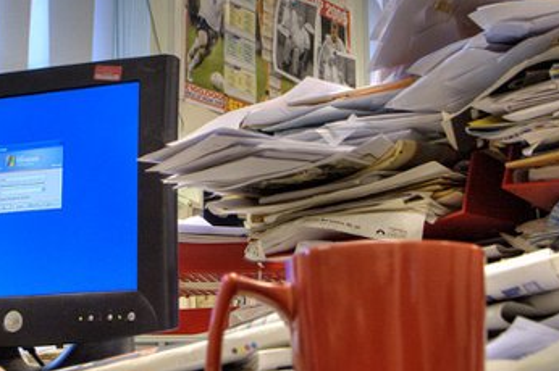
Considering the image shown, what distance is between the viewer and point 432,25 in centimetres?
102

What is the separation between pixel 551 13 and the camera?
0.85 m

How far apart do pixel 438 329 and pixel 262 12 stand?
2.74m

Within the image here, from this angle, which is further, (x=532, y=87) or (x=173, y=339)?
(x=173, y=339)

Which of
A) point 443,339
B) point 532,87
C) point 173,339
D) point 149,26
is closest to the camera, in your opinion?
point 443,339

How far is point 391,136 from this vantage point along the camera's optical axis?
3.06 feet

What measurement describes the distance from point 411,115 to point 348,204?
4.0 inches

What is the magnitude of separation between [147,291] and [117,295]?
0.04 m

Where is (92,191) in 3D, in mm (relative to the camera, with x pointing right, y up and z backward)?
(-243, -7, -1314)

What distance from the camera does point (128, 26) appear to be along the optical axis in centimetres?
278

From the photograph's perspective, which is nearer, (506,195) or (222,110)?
(506,195)

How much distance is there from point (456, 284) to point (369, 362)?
5 centimetres

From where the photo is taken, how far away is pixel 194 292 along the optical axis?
1438 millimetres

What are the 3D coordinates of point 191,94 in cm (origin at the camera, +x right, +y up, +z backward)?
(-24, 25, -279)

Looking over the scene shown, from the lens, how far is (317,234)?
3.26 ft

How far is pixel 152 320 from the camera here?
122 cm

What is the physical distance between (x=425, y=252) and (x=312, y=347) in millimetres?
67

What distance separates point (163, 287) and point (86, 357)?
0.48 feet

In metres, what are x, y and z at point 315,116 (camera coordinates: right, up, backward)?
(0.03, 0.07, -0.98)

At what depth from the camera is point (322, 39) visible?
3.38 meters

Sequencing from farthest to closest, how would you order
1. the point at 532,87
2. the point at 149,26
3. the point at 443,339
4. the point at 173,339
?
the point at 149,26, the point at 173,339, the point at 532,87, the point at 443,339

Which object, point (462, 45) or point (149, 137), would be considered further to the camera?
point (149, 137)

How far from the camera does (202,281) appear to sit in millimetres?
1434
